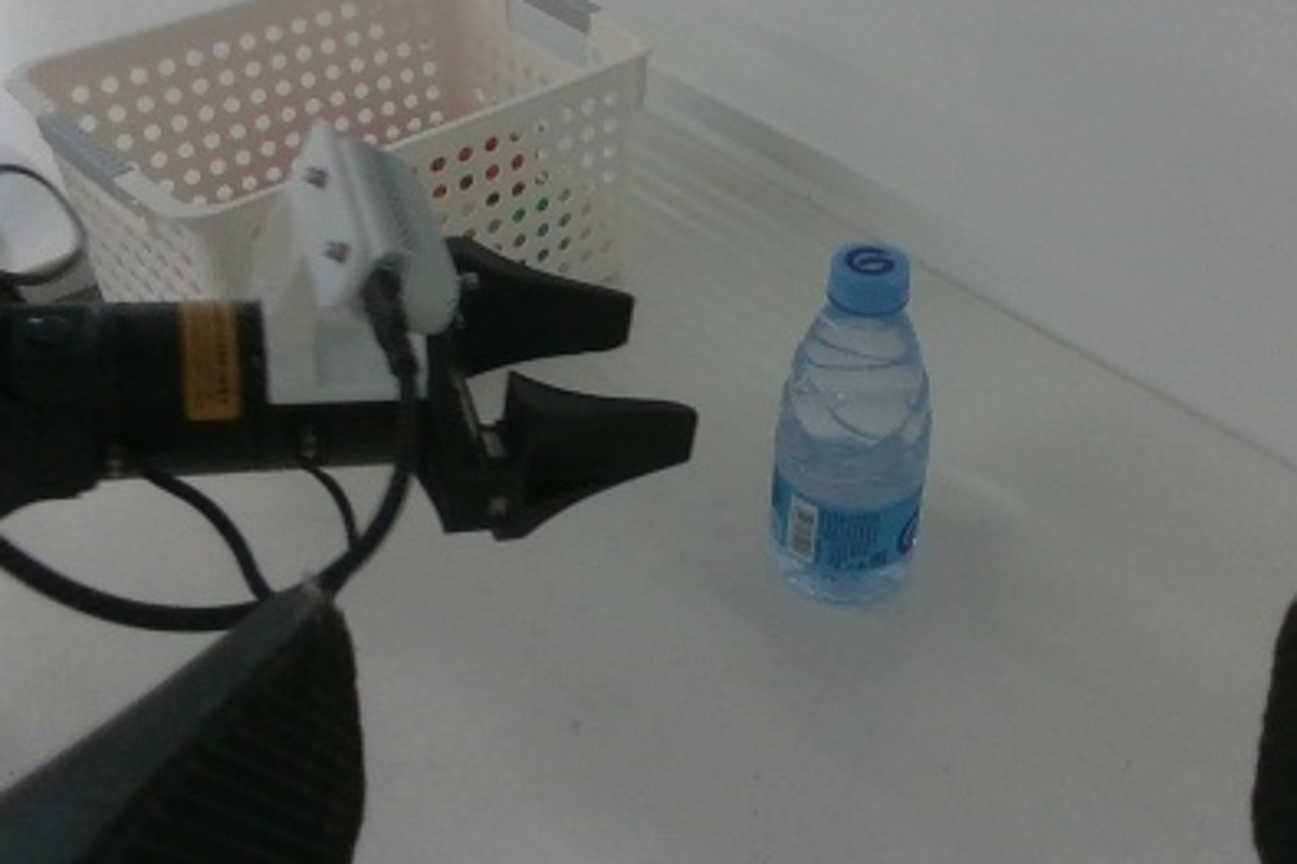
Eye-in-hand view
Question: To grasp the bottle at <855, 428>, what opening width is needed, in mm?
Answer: 62 millimeters.

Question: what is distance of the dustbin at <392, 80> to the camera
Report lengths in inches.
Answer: 34.1 inches.

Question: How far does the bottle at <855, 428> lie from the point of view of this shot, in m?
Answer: 0.581 meters.

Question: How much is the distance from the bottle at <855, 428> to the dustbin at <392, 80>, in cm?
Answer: 41.7 centimeters.

